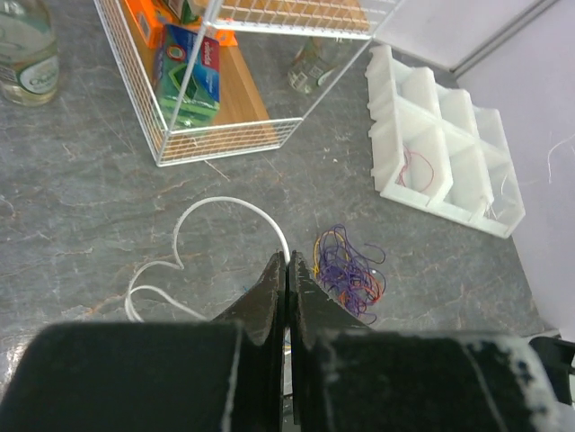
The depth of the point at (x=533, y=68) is 85 cm.
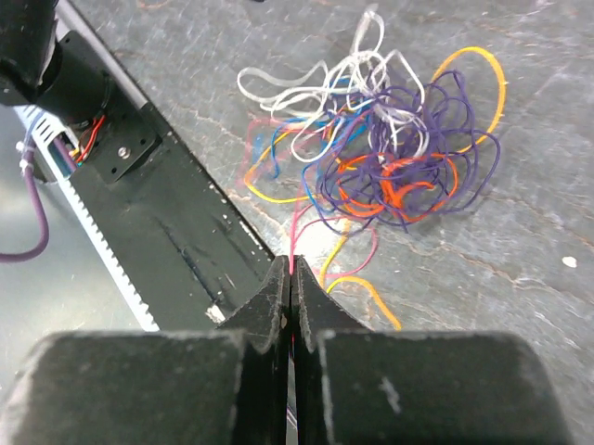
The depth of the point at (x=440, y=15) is 29 cm.
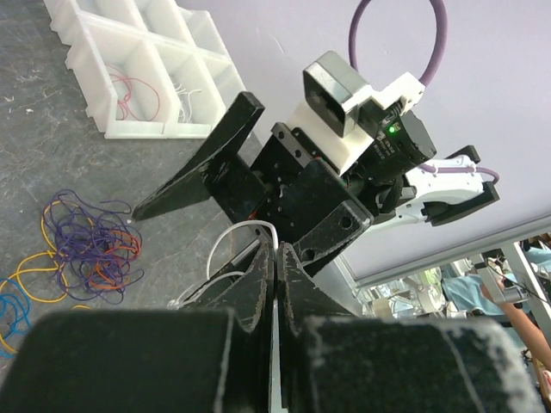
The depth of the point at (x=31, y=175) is 43 cm.
